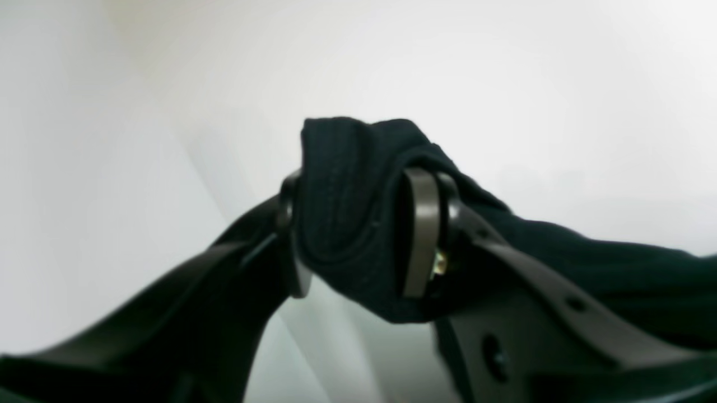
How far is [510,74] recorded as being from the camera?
485 mm

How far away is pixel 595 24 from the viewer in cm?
44.4

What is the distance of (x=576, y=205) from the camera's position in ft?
1.561

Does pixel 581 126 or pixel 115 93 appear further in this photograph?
pixel 115 93

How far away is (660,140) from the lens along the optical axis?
0.432 meters

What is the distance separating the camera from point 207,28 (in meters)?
0.610

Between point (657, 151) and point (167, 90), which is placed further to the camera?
point (167, 90)

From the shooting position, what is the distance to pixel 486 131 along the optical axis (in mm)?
505

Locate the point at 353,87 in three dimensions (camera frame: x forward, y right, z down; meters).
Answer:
(0.553, -0.020, -0.214)

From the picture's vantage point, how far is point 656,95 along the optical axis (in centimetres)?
42.8

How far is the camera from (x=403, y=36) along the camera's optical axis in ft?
1.703

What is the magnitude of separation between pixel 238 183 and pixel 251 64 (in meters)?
0.250

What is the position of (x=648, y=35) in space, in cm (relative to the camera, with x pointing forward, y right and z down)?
(42.6, 40.7, -24.2)

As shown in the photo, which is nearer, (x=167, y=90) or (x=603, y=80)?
(x=603, y=80)

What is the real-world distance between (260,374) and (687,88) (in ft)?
3.049

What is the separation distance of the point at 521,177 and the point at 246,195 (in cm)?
55.3

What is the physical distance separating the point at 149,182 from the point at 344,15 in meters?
0.501

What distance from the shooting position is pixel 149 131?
653 mm

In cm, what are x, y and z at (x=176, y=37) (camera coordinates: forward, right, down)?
(63.7, -39.7, -35.3)

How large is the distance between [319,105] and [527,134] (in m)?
0.367

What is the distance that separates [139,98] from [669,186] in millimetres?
989
